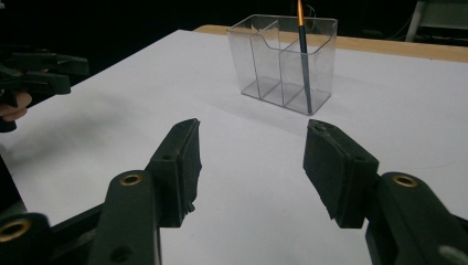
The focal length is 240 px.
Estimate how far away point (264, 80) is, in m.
0.324
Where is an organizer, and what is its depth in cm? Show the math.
Location: (268, 57)
Endpoints: (234, 61), (332, 67)
Apparent span = √((332 − 234)² + (67 − 61)²) = 98 px
True span ≈ 13.1 cm
Depth = focal length × true span / apparent span = 240 × 13.1 / 98 = 32.1 cm
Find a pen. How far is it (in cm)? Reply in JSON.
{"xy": [302, 41], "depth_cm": 29.4}
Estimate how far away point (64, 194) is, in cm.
29.5
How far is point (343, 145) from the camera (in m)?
0.080
